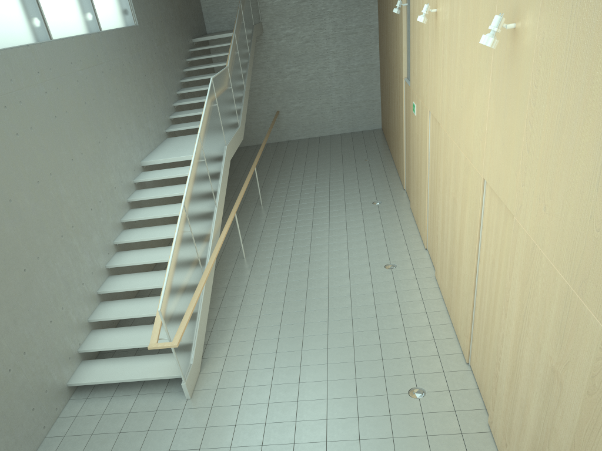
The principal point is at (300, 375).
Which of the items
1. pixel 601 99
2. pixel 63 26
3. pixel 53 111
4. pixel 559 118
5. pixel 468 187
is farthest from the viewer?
pixel 63 26

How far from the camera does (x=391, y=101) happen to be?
11546mm

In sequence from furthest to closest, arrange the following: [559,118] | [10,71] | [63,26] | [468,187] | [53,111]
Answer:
[63,26] → [53,111] → [10,71] → [468,187] → [559,118]

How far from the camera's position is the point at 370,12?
13.4 meters

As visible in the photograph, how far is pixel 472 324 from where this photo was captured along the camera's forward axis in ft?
17.2

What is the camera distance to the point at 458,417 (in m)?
4.93

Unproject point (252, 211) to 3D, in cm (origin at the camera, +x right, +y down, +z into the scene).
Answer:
(-103, -347, 1062)

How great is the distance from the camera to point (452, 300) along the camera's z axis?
612 cm

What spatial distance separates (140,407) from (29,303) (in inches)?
64.1

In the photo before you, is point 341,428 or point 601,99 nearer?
point 601,99

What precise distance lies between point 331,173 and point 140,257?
21.4ft

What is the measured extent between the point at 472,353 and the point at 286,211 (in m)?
6.27

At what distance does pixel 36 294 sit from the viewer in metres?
5.58

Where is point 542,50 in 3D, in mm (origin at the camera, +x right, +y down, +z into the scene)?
(1391, -1870, 2880)

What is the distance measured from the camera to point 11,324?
16.9ft

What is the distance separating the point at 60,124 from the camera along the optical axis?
248 inches

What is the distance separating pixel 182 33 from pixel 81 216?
25.3 ft

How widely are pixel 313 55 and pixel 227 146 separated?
25.2 ft

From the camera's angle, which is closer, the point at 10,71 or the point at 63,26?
the point at 10,71

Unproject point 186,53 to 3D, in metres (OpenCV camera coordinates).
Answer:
(-2.71, -7.58, 11.78)

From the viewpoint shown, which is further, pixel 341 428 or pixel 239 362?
pixel 239 362

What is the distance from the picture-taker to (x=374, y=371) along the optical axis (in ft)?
18.7

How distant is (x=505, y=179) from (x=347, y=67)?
1273 centimetres
